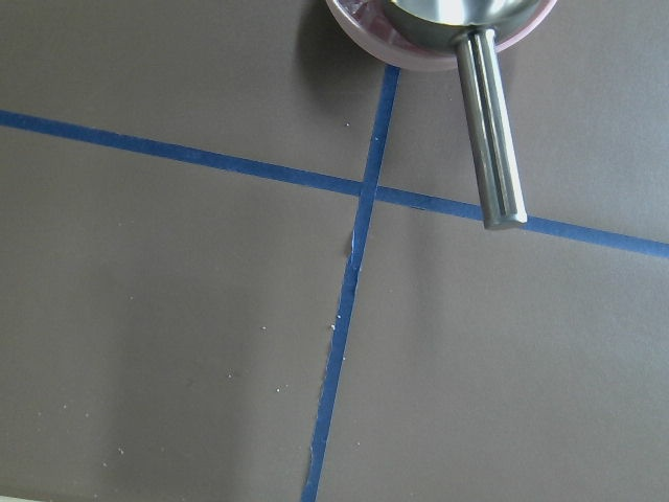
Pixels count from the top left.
1. In three-dimensional space, how far apart are point column 638, row 30 and point column 651, row 432 in centimeters?
Approx. 28.3 cm.
2. please estimate depth for point column 38, row 397
(in centimeters)
Approx. 31.8 cm.
3. Based on this photo, what's the distance between point column 53, row 389 and point column 533, row 333 in centimeters?
Approx. 32.6 cm.
4. does the camera sit more than 50 cm from point column 533, row 333
No.
5. camera to point column 53, row 389 distance pls
(in centimeters)
Approx. 31.9 cm.
6. Point column 14, row 29 — depth in centimeters?
Approx. 31.8 cm.
7. Camera distance of point column 638, row 30 in centimeters?
Approx. 33.9 cm.
8. Estimate the real-world distance between point column 38, row 397 and point column 127, row 259. (in centimeters)
Approx. 10.8 cm.
